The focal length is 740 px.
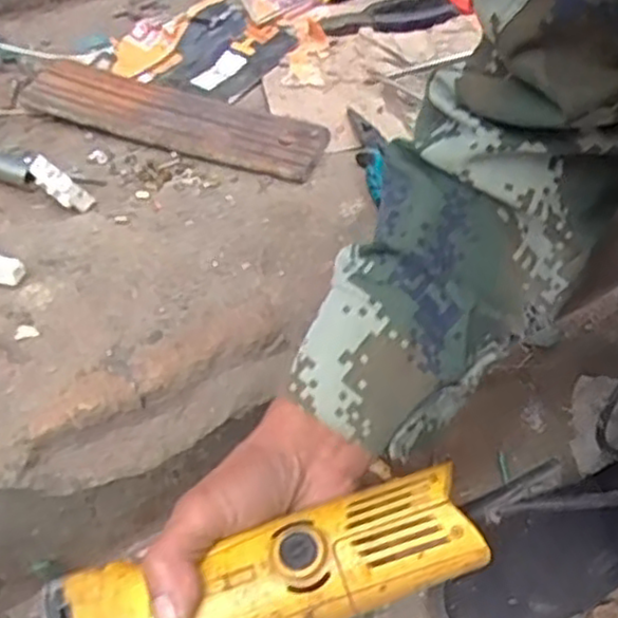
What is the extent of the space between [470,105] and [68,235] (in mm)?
346

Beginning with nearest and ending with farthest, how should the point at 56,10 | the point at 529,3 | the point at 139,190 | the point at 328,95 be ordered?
the point at 529,3
the point at 139,190
the point at 328,95
the point at 56,10

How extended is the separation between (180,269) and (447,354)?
0.257 m

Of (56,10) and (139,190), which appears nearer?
(139,190)

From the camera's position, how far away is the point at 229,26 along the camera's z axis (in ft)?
2.660

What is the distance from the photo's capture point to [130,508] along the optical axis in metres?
0.543

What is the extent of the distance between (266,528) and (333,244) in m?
0.301

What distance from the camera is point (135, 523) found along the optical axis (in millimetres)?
560

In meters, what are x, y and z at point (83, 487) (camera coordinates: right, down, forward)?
(-0.150, 0.123, 0.504)

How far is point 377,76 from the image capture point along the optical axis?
771 millimetres

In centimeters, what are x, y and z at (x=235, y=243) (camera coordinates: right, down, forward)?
(-5.6, -4.8, 60.3)

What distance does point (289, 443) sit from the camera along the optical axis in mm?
379

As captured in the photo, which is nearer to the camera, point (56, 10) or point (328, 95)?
point (328, 95)

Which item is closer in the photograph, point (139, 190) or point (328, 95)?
point (139, 190)

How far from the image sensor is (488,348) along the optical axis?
44.4 centimetres

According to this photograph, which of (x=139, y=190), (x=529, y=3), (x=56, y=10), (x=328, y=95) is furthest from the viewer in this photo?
(x=56, y=10)

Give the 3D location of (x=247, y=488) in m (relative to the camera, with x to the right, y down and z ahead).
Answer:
(-0.029, 0.089, 0.360)

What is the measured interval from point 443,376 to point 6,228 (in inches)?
14.91

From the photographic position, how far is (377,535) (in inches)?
13.49

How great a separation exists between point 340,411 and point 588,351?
1.530ft

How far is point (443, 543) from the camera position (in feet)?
1.115

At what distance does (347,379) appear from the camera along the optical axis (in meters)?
0.391
